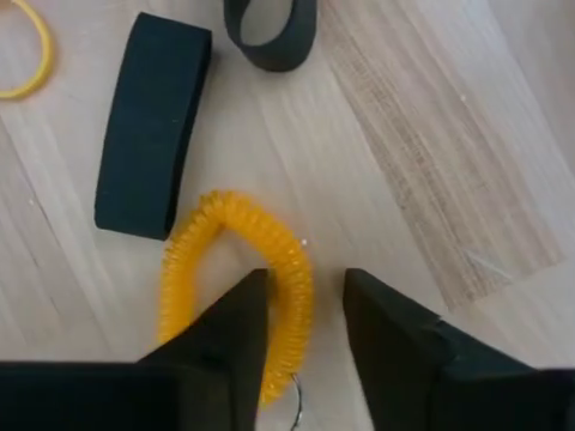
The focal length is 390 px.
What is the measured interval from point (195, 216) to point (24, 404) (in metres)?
0.06

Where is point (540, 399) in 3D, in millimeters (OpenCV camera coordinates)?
(26, 19, 40)

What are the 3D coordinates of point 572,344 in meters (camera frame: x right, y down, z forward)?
(0.065, 0.030, 0.091)

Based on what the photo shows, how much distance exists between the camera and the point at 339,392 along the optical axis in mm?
92

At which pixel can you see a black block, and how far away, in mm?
(152, 120), 84 mm

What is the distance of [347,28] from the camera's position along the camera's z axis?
8.9 centimetres

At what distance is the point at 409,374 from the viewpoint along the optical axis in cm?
6.8

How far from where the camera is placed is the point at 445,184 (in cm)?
9.0

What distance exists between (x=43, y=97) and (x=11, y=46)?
0.58 inches

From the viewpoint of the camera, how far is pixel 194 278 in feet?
0.30

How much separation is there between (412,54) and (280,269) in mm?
57

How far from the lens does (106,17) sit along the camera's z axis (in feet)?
0.29

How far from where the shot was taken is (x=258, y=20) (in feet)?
0.29

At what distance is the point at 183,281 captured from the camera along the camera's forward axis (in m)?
0.09

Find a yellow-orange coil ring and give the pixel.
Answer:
[241, 259]

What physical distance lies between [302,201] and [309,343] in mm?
33
